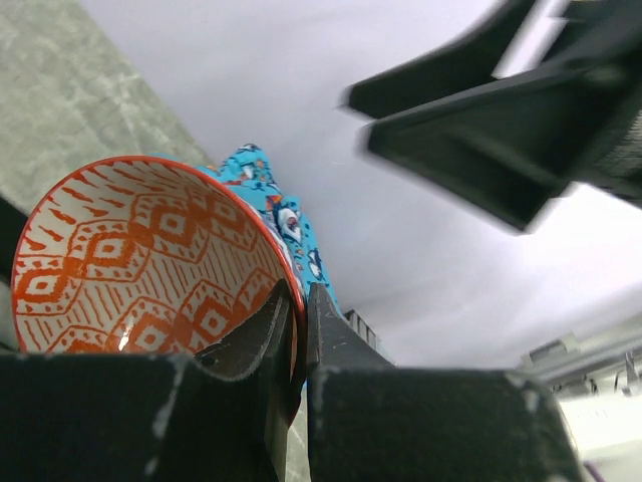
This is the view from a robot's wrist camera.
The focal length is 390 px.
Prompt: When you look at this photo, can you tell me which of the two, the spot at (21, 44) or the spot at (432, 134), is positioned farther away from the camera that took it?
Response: the spot at (21, 44)

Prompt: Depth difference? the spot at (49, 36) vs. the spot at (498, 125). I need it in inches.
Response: 9.4 inches

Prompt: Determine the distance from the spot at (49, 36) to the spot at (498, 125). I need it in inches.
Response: 17.7 inches

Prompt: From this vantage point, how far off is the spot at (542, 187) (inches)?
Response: 6.4 inches

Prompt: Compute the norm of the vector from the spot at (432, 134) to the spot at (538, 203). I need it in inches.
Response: 2.1 inches

